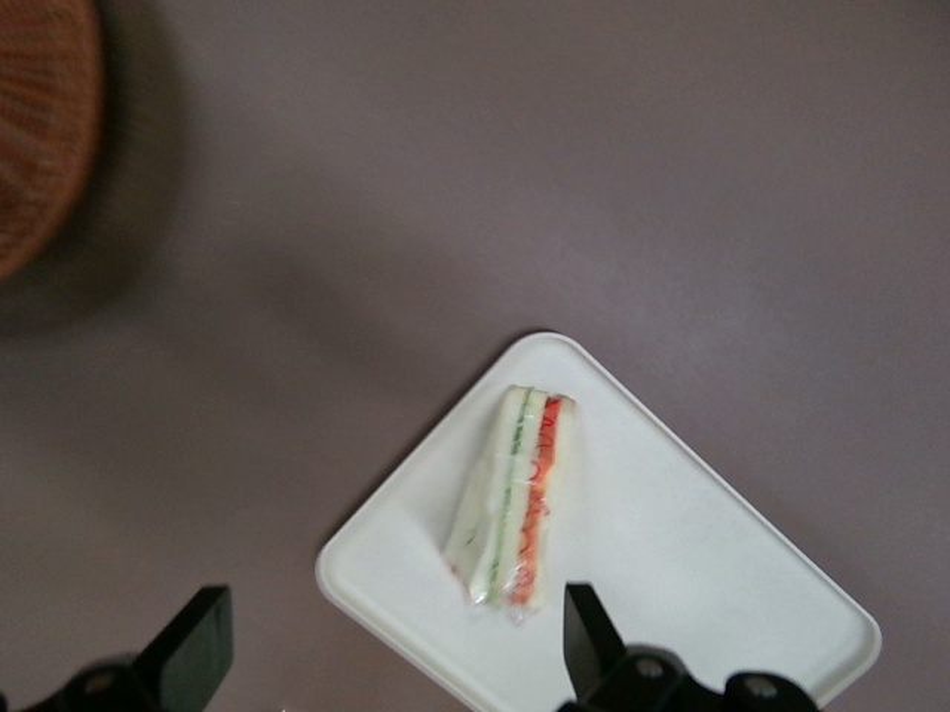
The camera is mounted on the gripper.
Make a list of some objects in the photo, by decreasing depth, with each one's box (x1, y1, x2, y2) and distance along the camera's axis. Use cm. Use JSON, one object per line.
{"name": "white tray", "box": [316, 334, 880, 712], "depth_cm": 42.2}
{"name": "wrapped sandwich", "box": [444, 386, 574, 619], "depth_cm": 38.6}
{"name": "brown wicker basket", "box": [0, 0, 104, 279], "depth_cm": 34.4}

